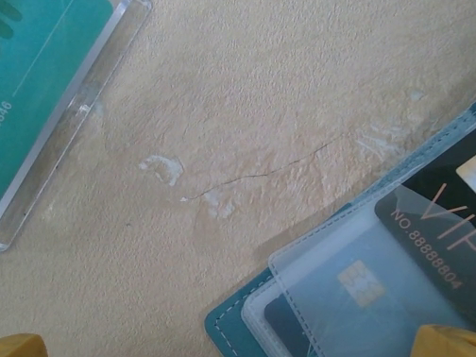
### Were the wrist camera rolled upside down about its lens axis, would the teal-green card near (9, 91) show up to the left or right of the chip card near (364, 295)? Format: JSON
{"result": "right"}

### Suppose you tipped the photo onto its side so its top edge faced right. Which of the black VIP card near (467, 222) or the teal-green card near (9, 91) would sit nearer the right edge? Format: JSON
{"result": "the teal-green card"}

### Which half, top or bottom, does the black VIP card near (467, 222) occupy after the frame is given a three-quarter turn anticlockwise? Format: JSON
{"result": "bottom"}

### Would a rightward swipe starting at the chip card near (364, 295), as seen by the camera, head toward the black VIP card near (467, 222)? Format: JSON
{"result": "yes"}

